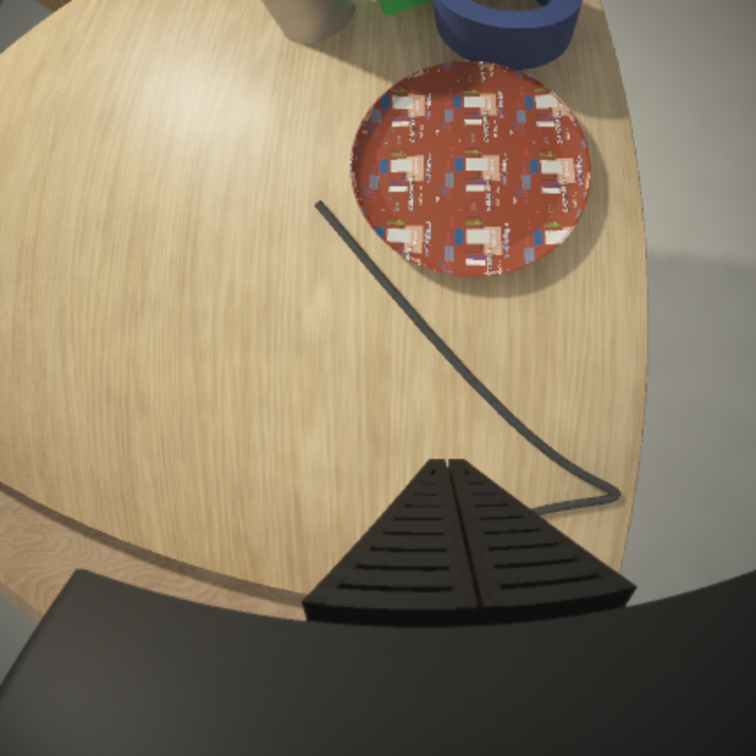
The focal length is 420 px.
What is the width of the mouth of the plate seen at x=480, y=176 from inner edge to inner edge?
15.7cm

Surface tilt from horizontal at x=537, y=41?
90 deg

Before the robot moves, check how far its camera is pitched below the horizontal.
77 deg

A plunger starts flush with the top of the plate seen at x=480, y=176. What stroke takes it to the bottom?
0.8cm

